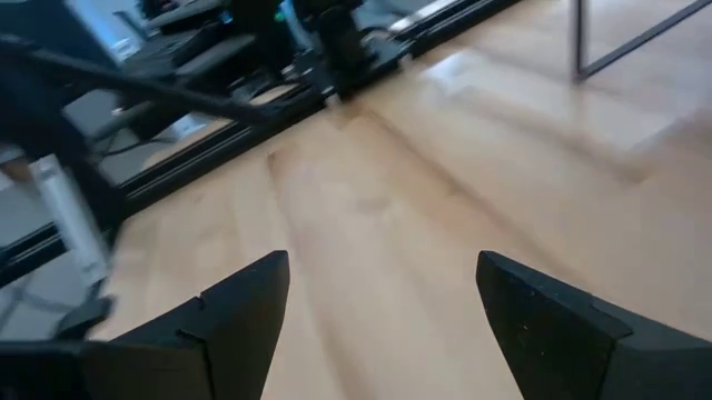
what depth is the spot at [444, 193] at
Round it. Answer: 27 cm
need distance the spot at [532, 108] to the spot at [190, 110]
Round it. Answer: 36 cm
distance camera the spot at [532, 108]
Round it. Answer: 31 cm
